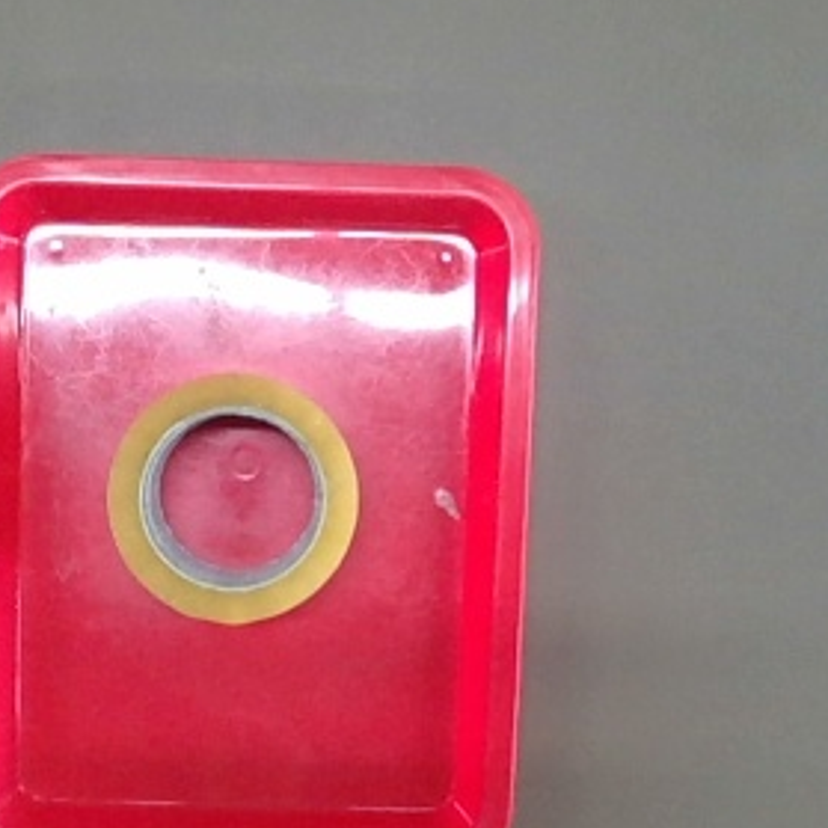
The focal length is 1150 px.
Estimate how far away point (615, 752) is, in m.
0.574
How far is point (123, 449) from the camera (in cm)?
51.4
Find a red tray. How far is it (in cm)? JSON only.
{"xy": [215, 716], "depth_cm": 56.9}
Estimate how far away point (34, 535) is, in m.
0.560
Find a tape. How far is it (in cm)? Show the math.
Location: (203, 589)
Opposite edges: (194, 381), (272, 615)
Span in the image = √((272 − 194)² + (615 − 381)²) = 247 px
Real span ≈ 10.9 cm
Depth = focal length × real span / span in the image = 1150 × 10.9 / 247 = 50.7 cm
